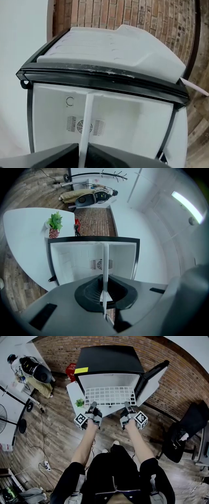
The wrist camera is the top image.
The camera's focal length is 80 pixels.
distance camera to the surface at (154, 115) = 0.286 m.
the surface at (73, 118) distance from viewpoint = 0.372 m.
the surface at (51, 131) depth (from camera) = 0.264 m.
